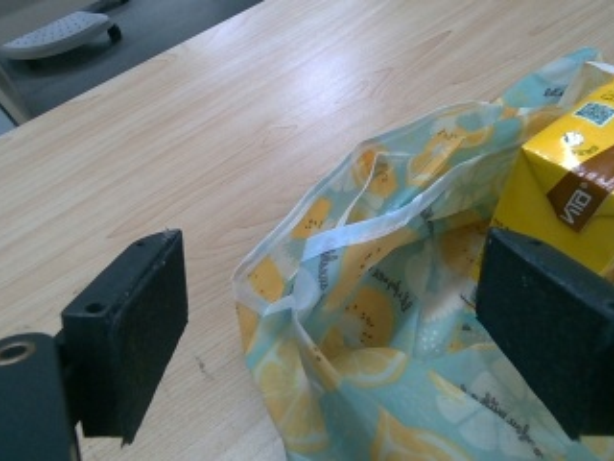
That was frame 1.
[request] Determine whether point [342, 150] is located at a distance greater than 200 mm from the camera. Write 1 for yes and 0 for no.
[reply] 1
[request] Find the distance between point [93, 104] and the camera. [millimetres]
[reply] 367 mm
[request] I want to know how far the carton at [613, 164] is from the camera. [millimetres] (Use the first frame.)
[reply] 127 mm
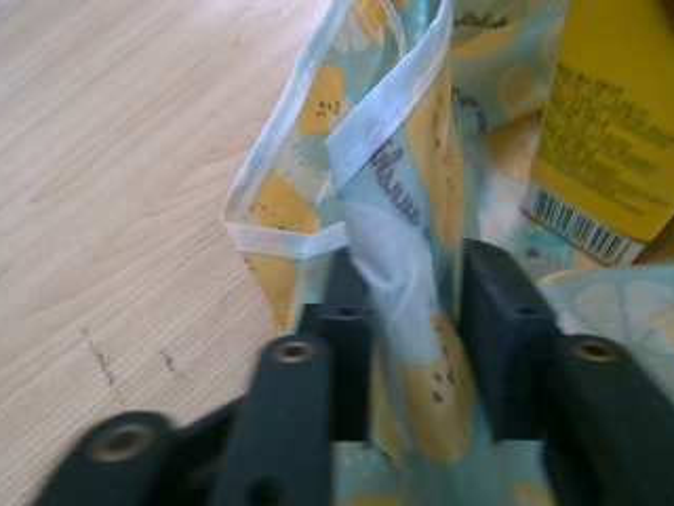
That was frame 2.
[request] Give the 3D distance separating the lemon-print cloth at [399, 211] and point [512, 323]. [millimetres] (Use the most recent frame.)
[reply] 29 mm
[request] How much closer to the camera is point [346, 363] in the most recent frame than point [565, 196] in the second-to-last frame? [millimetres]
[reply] 56 mm
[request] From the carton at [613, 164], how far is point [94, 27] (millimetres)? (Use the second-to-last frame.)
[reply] 1806 mm
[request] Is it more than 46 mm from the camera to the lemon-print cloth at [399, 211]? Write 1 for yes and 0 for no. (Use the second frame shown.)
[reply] 1
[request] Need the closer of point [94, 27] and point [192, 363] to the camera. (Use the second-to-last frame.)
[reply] point [192, 363]
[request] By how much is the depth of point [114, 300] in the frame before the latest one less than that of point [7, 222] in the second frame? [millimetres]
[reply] 160 mm
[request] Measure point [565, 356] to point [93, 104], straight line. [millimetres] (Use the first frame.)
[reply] 401 mm
